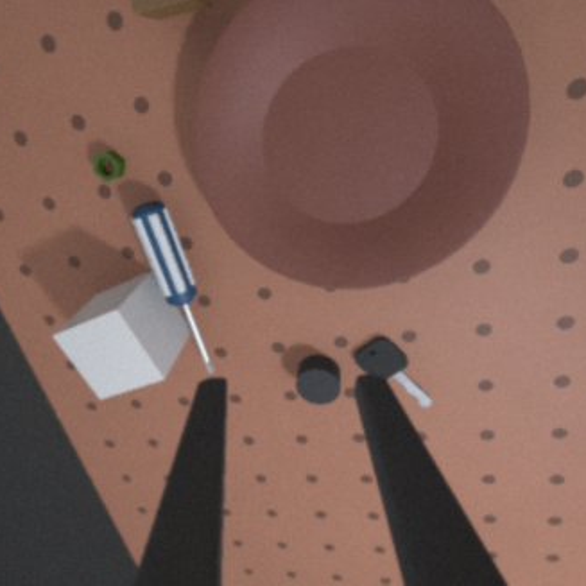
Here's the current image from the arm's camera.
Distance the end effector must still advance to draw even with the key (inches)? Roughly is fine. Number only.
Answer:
5
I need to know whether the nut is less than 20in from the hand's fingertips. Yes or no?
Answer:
Yes
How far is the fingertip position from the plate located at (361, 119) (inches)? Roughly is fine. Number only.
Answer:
6
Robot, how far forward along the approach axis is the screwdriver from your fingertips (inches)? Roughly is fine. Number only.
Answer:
6
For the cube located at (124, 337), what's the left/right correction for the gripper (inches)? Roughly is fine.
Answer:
left by 3
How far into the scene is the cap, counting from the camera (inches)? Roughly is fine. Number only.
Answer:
11
